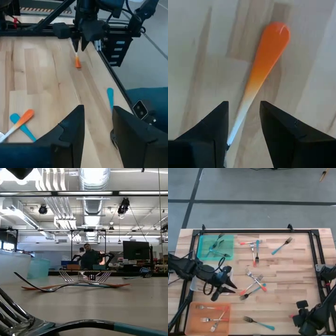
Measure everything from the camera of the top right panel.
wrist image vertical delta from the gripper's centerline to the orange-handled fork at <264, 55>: up: 0.033 m
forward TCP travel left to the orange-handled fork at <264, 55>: 0.025 m
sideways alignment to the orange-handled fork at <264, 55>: right: 0.014 m
